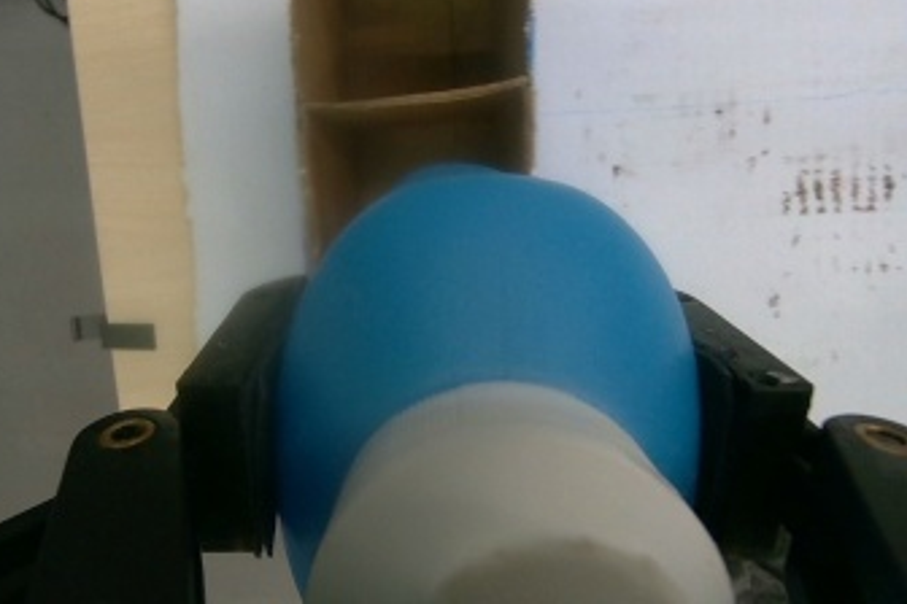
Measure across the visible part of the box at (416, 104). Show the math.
True span ≈ 9.7 cm
Opposite edges: (298, 107), (530, 102)
Span in pixels = √((530 − 298)² + (107 − 102)²) = 232 px
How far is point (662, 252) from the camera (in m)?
0.41
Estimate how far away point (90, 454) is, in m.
0.07
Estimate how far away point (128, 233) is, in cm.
44.9
